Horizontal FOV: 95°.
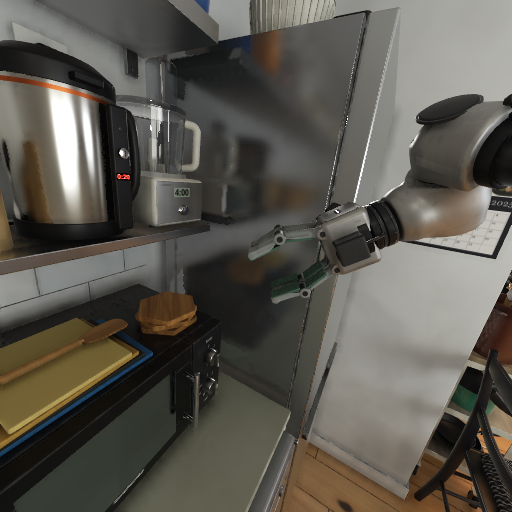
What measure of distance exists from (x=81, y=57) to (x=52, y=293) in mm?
547

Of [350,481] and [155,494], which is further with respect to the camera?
[350,481]

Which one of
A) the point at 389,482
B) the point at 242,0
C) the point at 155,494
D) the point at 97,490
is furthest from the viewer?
the point at 389,482

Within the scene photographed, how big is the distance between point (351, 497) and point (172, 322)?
147.6 cm

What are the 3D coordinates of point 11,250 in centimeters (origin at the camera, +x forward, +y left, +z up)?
(33.1, 34.7, 0.8)

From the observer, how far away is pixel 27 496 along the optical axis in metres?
0.293

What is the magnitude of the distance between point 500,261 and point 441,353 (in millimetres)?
439

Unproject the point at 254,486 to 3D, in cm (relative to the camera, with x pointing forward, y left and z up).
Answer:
(50.7, 0.3, -50.2)

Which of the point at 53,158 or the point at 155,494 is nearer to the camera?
the point at 53,158

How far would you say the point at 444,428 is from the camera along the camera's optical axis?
1.379 metres

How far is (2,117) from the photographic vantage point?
333mm

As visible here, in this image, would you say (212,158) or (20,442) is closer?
(20,442)

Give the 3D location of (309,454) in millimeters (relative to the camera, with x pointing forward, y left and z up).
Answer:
(1392, -320, -1186)

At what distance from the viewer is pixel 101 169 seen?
40.4 centimetres

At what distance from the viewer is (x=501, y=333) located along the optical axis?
101.3cm

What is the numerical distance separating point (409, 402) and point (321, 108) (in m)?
1.332

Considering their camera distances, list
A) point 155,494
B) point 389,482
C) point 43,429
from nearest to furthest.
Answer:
point 43,429, point 155,494, point 389,482

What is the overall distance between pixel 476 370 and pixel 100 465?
1.576 meters

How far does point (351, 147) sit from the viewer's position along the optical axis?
47.9 centimetres

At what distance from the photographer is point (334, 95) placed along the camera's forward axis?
47.2 cm

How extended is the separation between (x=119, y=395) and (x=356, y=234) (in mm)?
453

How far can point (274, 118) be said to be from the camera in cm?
54.0

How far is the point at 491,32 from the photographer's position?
0.732m
